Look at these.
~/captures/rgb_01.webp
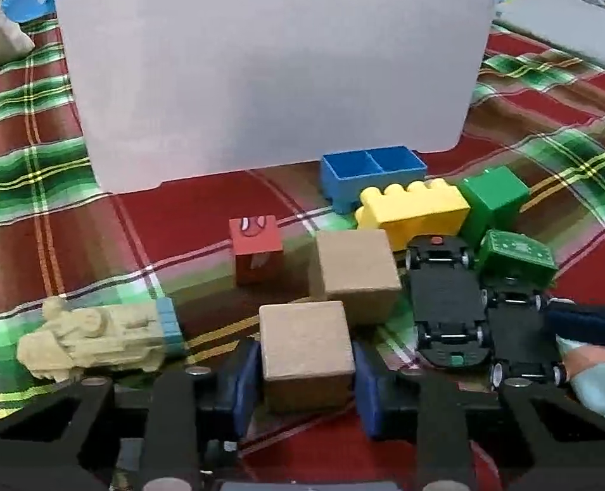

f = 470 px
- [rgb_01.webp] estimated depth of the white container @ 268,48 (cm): 21.7
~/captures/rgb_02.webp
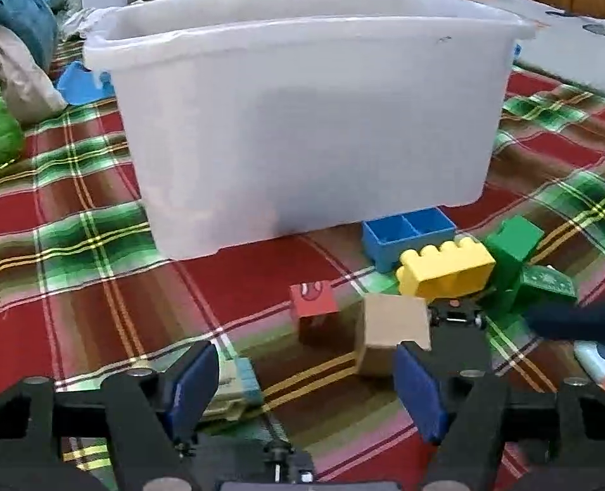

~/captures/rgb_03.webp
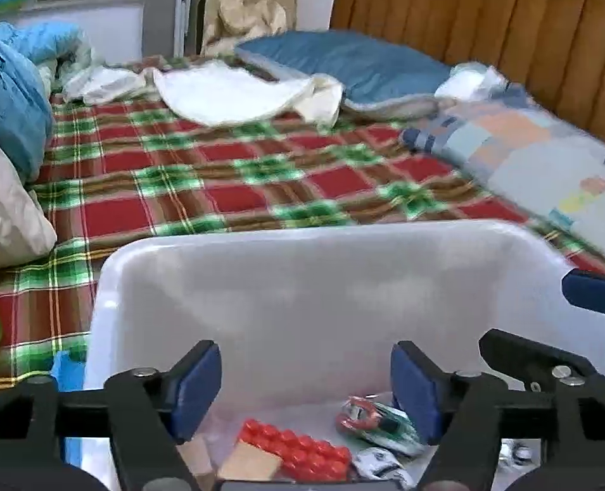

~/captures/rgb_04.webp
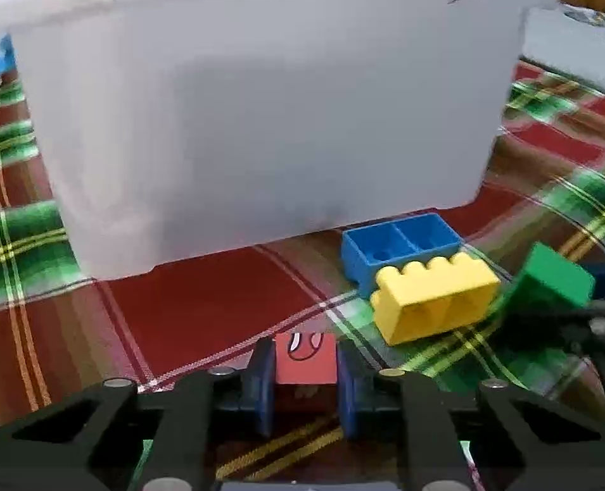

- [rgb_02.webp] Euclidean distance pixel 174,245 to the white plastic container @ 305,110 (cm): 11.2
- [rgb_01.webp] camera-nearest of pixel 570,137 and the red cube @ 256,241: red cube @ 256,241
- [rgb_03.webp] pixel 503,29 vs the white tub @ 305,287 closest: white tub @ 305,287
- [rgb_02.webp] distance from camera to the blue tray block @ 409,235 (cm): 26.1
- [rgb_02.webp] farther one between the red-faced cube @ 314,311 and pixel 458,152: pixel 458,152
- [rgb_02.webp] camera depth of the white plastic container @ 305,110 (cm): 24.6
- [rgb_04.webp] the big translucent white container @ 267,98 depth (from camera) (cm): 18.3
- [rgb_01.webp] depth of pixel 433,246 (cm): 20.0
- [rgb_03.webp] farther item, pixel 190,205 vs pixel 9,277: pixel 190,205
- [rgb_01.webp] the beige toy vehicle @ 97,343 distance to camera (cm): 15.1
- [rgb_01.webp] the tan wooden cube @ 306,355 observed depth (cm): 13.3
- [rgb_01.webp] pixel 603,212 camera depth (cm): 25.1
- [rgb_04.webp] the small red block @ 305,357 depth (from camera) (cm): 13.6
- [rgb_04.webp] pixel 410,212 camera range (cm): 26.3
